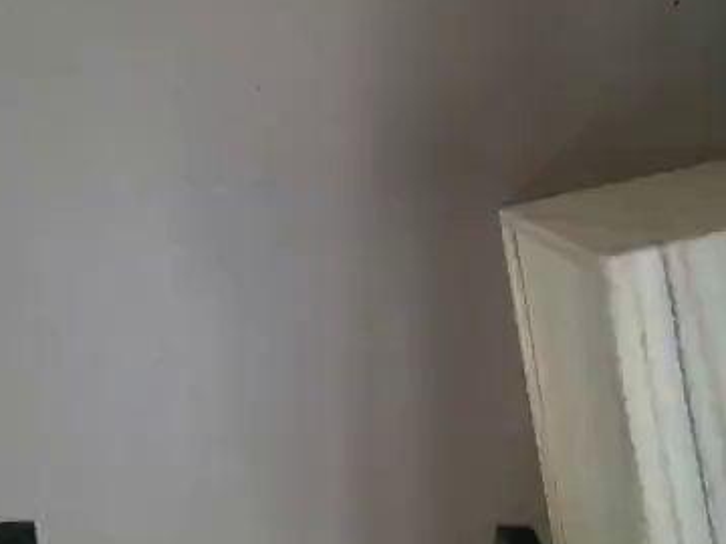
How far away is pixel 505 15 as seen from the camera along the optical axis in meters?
0.558

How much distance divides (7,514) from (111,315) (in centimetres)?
18.5

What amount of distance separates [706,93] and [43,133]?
0.477 metres

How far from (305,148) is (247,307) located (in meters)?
0.125

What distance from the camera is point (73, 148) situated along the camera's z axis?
550 millimetres

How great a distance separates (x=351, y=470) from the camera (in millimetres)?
609

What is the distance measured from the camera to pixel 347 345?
0.591 meters

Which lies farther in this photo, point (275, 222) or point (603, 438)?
point (275, 222)

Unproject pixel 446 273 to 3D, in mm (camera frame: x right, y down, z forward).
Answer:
(61, 1, 587)

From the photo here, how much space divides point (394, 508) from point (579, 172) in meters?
0.294

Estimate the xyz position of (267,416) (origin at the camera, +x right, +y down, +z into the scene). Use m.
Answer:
(-0.074, 0.111, 0.596)

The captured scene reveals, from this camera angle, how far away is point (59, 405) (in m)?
0.582

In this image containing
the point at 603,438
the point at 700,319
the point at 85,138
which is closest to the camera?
the point at 700,319

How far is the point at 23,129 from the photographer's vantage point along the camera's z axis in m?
0.545

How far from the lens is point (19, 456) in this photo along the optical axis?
1.925 feet

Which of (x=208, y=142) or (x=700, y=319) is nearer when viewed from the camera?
(x=700, y=319)

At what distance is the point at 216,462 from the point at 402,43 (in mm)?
342

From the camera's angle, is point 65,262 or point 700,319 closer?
point 700,319

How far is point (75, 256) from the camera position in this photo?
0.564 m

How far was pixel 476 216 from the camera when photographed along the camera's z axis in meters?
0.581

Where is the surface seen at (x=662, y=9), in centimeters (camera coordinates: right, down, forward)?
(21.0, -18.5, 56.6)

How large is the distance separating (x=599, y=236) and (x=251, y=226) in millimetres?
252

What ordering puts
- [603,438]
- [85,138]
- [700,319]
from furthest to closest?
[85,138], [603,438], [700,319]
